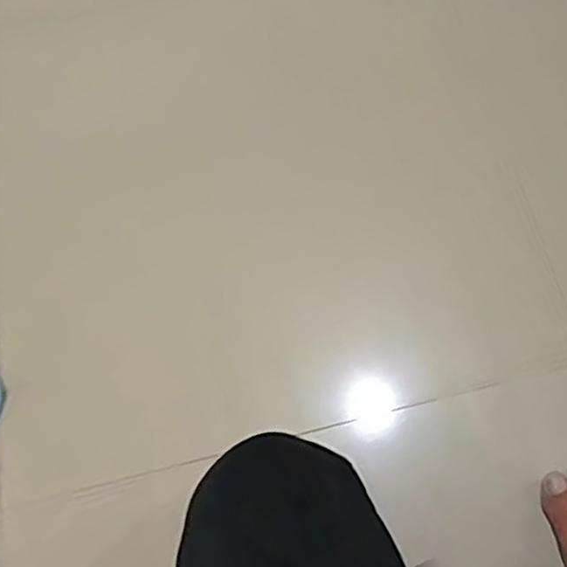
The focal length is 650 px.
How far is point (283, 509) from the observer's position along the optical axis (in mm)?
503

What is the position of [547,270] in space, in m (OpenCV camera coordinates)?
(0.288, -0.014, 0.680)

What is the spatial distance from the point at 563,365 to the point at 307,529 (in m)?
0.323

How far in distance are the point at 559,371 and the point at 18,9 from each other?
32.59 inches

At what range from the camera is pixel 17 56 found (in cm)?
88.6

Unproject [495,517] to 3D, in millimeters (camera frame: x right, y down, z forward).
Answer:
(203, 220, 618)

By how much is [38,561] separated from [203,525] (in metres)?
0.250

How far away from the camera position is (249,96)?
841 mm

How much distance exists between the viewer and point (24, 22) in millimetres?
902

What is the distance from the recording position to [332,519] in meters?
0.493

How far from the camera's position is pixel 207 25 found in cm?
88.7

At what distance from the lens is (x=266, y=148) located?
32.58 inches

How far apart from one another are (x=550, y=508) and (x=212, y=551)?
31.0 cm

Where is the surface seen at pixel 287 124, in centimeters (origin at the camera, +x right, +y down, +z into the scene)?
(0.8, -20.7, 83.6)

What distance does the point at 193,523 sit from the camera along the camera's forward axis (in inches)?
20.69

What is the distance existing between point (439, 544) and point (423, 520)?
2.5cm

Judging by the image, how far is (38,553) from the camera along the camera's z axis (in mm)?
685
